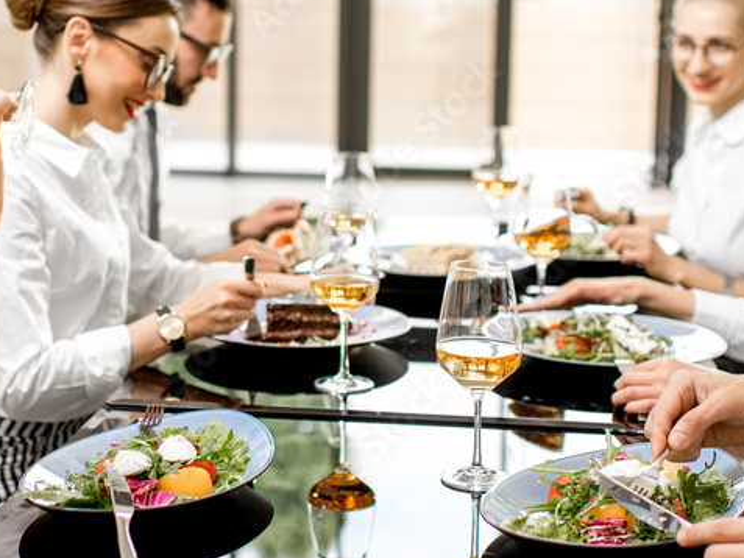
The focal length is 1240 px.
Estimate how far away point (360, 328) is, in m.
2.129
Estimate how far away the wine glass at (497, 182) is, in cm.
295.7
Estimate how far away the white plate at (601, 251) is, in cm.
295.9
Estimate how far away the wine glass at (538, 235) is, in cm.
226.2
